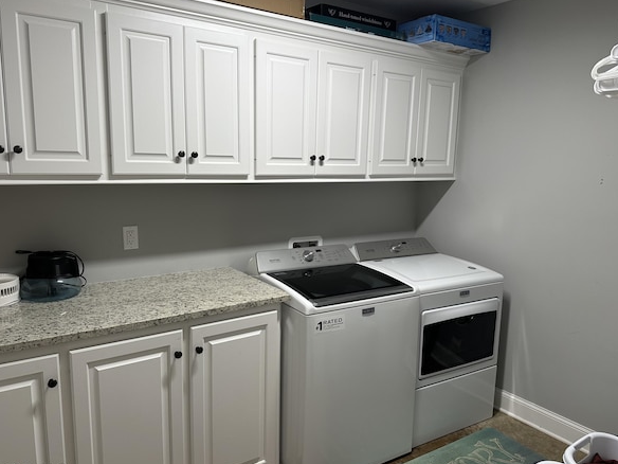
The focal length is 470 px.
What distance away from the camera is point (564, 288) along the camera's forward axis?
2.59 meters

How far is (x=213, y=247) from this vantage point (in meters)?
2.52

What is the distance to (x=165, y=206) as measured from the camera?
235 centimetres

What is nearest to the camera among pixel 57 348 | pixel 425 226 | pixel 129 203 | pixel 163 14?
pixel 57 348

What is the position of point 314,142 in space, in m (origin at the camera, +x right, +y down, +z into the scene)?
(0.03, -0.46, 2.42)

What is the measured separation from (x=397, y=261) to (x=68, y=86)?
6.45ft

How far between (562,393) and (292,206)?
6.10 feet

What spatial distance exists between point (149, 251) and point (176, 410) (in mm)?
823

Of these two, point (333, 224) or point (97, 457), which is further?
point (333, 224)

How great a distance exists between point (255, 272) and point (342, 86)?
3.51ft

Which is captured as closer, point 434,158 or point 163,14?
point 163,14

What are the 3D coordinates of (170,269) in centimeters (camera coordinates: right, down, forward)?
(-71, 19, 240)

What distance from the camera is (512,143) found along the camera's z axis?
2771mm

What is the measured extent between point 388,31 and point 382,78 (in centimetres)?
29

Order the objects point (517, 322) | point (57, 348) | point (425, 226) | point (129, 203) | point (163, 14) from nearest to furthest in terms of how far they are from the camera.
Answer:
1. point (57, 348)
2. point (163, 14)
3. point (129, 203)
4. point (517, 322)
5. point (425, 226)

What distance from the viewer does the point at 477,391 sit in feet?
8.95

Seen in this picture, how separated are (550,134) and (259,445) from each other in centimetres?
222

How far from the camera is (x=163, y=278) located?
2.32 meters

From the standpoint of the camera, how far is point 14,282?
1.84 m

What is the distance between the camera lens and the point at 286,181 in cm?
237

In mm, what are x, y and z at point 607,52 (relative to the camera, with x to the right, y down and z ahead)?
(1454, -872, 2317)

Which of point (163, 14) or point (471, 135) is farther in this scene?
point (471, 135)

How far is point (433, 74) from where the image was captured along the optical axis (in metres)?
2.79
